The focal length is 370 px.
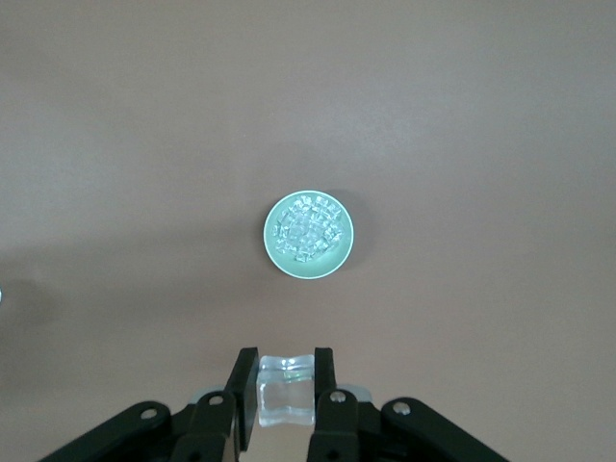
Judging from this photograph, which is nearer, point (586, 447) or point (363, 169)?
point (363, 169)

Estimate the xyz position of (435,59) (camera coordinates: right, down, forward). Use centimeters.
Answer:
(19.3, -26.7, 56.8)

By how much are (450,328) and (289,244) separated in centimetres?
31.7

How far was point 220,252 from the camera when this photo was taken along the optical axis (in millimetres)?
618

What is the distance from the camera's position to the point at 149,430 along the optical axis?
103 mm

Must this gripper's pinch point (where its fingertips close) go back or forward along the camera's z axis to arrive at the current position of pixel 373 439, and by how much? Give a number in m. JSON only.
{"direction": "back", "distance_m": 0.058}

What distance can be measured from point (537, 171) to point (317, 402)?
0.619 meters

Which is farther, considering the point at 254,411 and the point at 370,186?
the point at 370,186

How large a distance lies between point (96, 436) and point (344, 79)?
1.862 ft

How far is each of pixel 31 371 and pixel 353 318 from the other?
0.576 meters

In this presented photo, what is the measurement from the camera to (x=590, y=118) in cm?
58.3

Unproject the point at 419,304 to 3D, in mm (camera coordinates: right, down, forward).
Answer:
(186, 123, 633)

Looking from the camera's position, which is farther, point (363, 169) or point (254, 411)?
point (363, 169)

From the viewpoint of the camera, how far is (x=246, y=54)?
1.861 feet

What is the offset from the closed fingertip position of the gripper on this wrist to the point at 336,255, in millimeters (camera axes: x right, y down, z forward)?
(52, -24, 415)

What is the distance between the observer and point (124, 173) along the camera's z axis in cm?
59.7

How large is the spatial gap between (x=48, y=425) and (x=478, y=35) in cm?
98.6

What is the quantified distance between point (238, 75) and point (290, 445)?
64.5 cm

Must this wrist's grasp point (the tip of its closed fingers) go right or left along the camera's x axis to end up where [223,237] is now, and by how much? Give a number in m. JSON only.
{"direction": "left", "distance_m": 0.131}

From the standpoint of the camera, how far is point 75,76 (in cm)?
57.2

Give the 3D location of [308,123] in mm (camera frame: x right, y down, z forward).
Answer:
(-3, -171, 584)

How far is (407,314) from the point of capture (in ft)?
2.086

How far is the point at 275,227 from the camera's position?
1.901ft

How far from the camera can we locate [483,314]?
0.636m

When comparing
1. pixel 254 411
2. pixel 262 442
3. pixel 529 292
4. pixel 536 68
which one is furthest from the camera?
pixel 262 442

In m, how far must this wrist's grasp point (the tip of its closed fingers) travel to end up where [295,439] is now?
0.603

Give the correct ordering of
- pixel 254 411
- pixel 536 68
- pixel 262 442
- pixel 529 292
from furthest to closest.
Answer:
pixel 262 442, pixel 529 292, pixel 536 68, pixel 254 411
